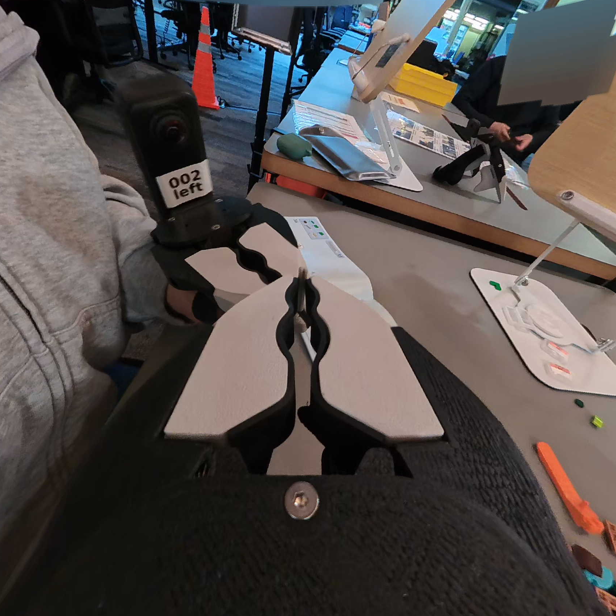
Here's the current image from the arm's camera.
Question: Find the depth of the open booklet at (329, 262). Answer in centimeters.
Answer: About 41.1 centimetres.

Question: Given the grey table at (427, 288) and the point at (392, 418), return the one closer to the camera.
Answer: Should be the point at (392, 418).

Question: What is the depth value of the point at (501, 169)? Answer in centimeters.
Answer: The point at (501, 169) sits about 59.8 centimetres away.

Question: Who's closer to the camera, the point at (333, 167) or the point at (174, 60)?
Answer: The point at (333, 167) is the nearer one.

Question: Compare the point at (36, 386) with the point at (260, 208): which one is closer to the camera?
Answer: I'd say the point at (36, 386).

